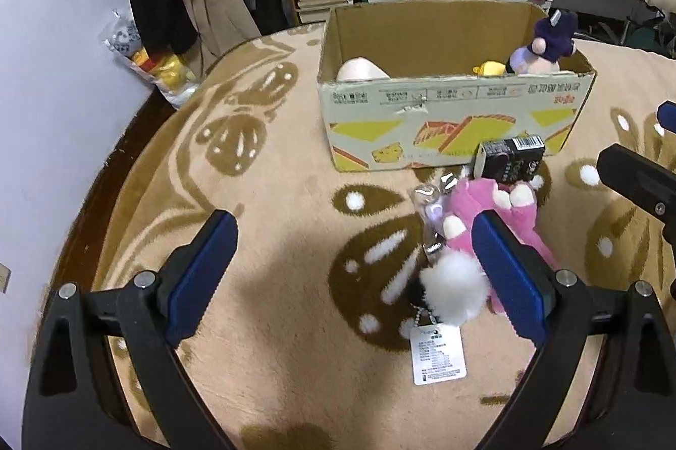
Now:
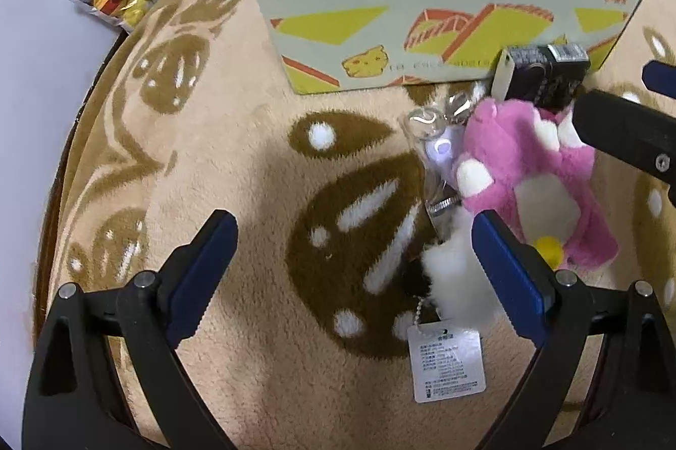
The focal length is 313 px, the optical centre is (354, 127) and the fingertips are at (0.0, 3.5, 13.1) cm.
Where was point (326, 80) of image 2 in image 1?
[360, 163]
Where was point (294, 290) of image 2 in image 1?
[332, 301]
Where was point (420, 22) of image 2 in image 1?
[424, 129]
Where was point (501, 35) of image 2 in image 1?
[478, 134]
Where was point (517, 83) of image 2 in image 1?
[488, 166]
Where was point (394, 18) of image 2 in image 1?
[407, 126]
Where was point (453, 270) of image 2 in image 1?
[440, 281]
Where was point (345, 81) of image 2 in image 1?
[373, 165]
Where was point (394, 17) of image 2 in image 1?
[407, 126]
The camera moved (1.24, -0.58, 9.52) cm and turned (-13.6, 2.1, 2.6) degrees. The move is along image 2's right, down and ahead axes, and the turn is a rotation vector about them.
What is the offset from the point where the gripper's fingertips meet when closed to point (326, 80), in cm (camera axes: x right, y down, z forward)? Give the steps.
Match in image 1: (360, 163)
Lens distortion: small
With the camera's turn undone = (360, 163) rotated by (13.6, -2.1, -2.6) degrees = (348, 88)
Shift in x = 348 − 326 = 22 px
Pixels from centre = 348 − 354 = -6 px
Depth = (focal length × move right − pixels from centre × move ahead) / shift = (313 × 1.24 − (-6) × 9.52) / 22 = (388.12 − (-57.12)) / 22 = 445.24 / 22 = 20.2 cm
Right of the camera = (x − centre x) × depth / focal length = (326 − 354) × 20.2 / 313 = -1.8 cm
Down from the camera = (y − centre y) × depth / focal length = (80 − 127) × 20.2 / 313 = -3.0 cm
Offset = (right, down, depth) − fingertips = (-1.8, -3.0, 20.2) − (0.0, 3.5, 13.1) = (-1.8, -6.5, 7.1) cm
Would closing now pinch that exact spot? no
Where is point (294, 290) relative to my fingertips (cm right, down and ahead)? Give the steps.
Match in image 1: (332, 301)
Lens distortion: too large to triangulate
Depth by eye ≈ 15.5 cm
Right of the camera ≈ -3.4 cm
Down from the camera ≈ 9.1 cm
Offset = (right, down, depth) − fingertips = (-3.4, 9.1, 15.5) − (0.0, 3.5, 13.1) = (-3.4, 5.6, 2.4) cm
Would closing now pinch that exact spot? no
